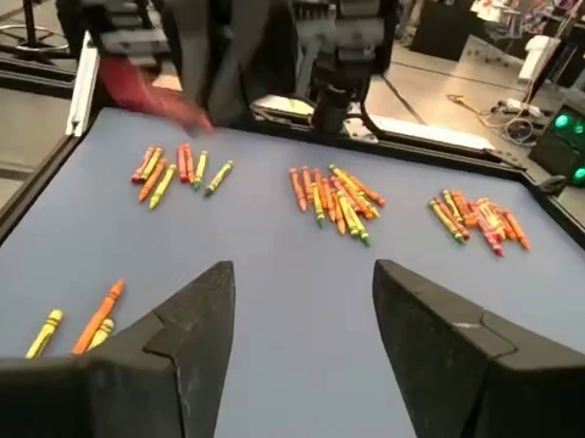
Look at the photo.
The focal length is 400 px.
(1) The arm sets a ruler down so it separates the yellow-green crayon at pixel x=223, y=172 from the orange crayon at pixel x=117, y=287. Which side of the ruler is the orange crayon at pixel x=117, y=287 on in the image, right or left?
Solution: left
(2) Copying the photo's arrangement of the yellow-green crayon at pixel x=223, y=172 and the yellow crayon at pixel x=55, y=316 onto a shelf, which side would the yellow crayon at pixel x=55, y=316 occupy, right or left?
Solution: left
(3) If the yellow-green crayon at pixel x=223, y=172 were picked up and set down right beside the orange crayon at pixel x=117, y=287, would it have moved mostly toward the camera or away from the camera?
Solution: toward the camera
